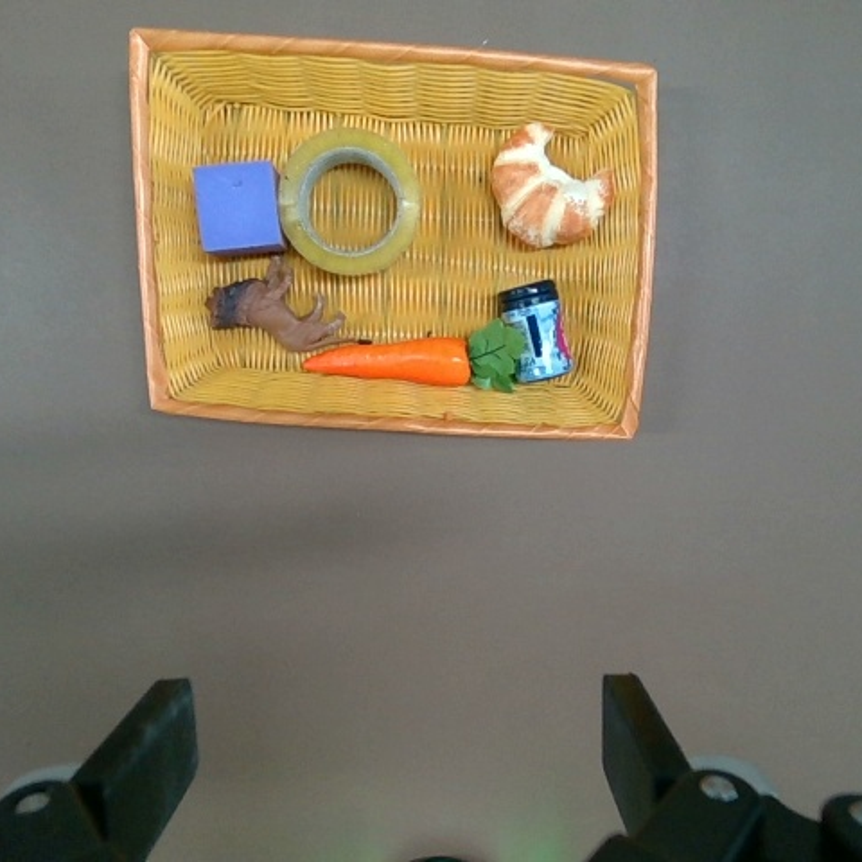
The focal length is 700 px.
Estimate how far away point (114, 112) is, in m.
0.571
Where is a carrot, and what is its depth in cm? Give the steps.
Pixel: (424, 360)
Edges: (306, 360), (469, 360)
Size in pixels = 469 - 306 = 163 px
True size ≈ 14.0 cm
Distance = focal length × true size / size in pixels = 700 × 14.0 / 163 = 60.1 cm
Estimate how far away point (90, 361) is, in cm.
60.4
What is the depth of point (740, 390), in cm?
62.7
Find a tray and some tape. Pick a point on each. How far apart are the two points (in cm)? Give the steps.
Tray: at (216, 97), depth ≈ 55.5 cm
Tape: at (336, 148), depth ≈ 53.3 cm
Offset across the image ≈ 11.2 cm
Depth offset = 55.5 - 53.3 = 2.2 cm
Distance = √(offset across the image² + depth offset²) = √(11.2² + 2.2²) = 11.4 cm
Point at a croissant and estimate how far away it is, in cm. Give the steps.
Pixel: (552, 207)
Edges: (496, 158), (595, 223)
Size in pixels = √((595 - 496)² + (223 - 158)²) = 118 px
True size ≈ 9.5 cm
Distance = focal length × true size / size in pixels = 700 × 9.5 / 118 = 56.4 cm
